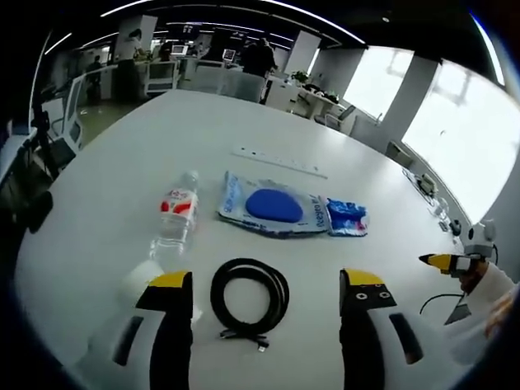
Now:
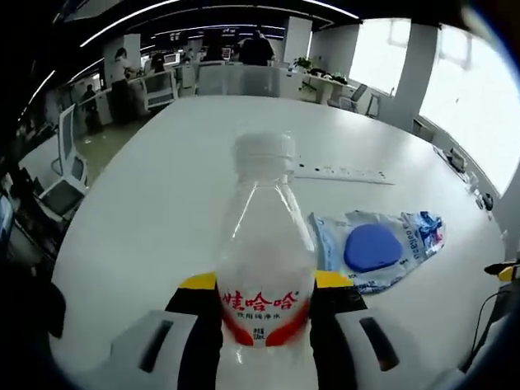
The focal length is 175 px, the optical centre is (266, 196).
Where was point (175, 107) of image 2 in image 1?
[169, 96]
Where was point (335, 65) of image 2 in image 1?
[333, 84]
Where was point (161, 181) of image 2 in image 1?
[144, 143]
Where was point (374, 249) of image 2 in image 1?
[273, 205]
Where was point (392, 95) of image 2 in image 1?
[379, 120]
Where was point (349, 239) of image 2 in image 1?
[253, 194]
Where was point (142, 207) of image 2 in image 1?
[128, 155]
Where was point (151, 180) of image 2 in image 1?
[138, 141]
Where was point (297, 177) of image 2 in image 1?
[233, 154]
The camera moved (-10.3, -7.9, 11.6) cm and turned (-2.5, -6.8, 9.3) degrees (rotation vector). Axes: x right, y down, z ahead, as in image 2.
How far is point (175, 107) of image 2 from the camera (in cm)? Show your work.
In image 1: (169, 96)
Lens distortion: too large to triangulate
Estimated depth: about 57.4 cm
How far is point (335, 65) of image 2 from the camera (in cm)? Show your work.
In image 1: (333, 84)
Lens distortion: too large to triangulate
Estimated depth: about 357.3 cm
